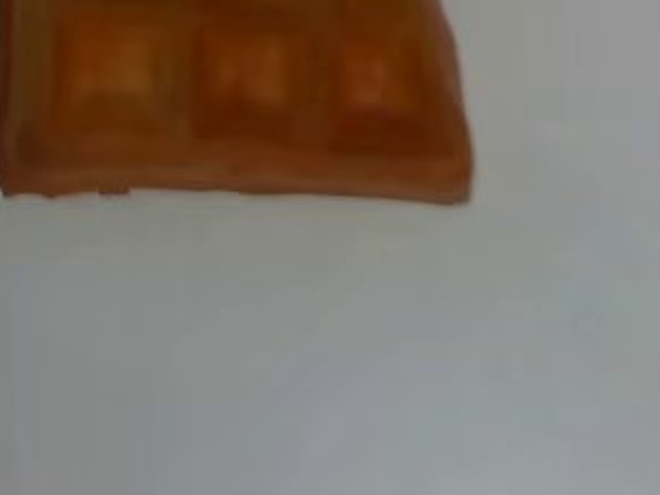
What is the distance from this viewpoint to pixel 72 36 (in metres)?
0.217

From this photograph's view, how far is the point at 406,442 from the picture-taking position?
263mm

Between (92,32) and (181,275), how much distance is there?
5.5 cm

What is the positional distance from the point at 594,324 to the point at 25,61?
121 mm

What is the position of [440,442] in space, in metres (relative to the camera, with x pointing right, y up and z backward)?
(0.022, -0.038, -0.264)

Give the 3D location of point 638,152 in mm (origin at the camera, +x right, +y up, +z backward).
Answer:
(61, 19, -264)

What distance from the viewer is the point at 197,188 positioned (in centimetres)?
23.0

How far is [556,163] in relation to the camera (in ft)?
0.859

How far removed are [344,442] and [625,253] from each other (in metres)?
0.067

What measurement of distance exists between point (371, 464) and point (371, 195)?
0.059 meters

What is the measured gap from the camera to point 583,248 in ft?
0.867

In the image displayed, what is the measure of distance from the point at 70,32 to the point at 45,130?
1.6cm

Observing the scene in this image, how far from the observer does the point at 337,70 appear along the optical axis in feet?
0.726

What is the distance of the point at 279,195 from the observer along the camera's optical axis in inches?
9.23

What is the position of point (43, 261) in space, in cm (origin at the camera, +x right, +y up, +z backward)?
(-5.3, -0.3, -25.0)

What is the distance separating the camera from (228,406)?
0.257 m

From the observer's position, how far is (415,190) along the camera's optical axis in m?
0.231

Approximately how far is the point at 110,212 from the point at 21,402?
0.039m
